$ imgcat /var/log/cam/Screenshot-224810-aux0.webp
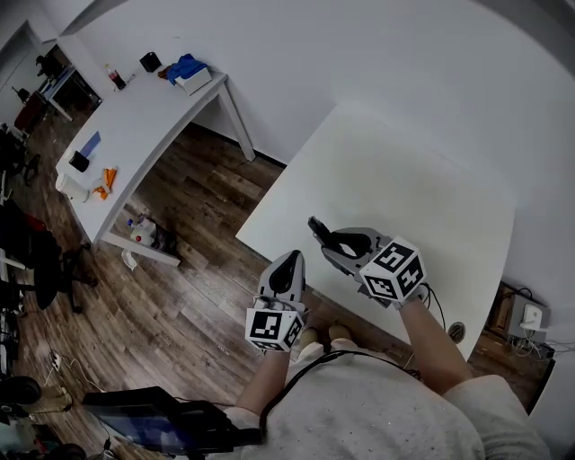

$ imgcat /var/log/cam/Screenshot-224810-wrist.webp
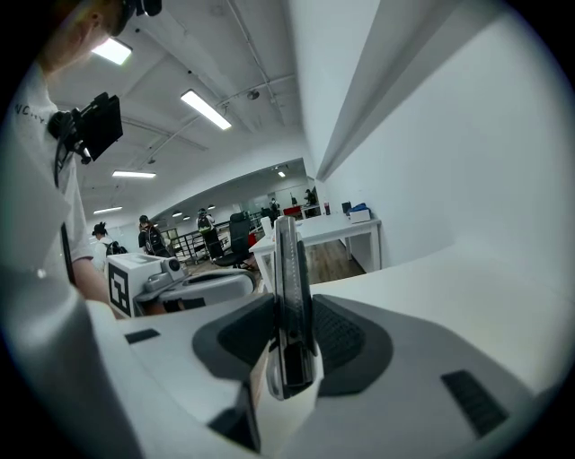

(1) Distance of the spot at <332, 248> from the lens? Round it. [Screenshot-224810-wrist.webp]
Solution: 2.5 m
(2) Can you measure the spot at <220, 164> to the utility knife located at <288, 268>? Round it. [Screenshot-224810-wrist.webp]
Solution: 4.3 m
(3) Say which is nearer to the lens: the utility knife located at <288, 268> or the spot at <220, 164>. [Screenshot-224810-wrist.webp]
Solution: The utility knife located at <288, 268>
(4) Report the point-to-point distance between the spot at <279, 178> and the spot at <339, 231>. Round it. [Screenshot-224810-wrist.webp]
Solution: 4.0 m
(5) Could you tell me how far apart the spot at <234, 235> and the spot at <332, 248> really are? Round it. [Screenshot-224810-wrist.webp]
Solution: 1.8 m
